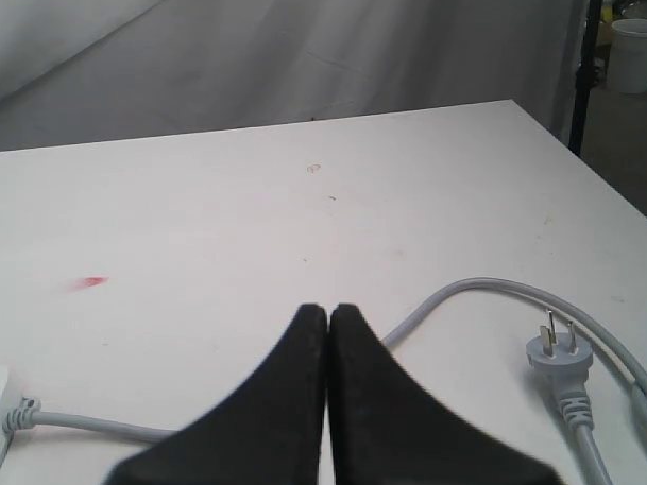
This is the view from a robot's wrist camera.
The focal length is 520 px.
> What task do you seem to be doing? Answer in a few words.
Handling a power cord
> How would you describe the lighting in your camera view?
Soft and fairly even
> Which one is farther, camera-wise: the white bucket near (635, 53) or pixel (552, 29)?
white bucket near (635, 53)
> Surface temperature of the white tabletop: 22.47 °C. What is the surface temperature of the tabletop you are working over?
The tabletop's surface temperature is 22.47 °C.
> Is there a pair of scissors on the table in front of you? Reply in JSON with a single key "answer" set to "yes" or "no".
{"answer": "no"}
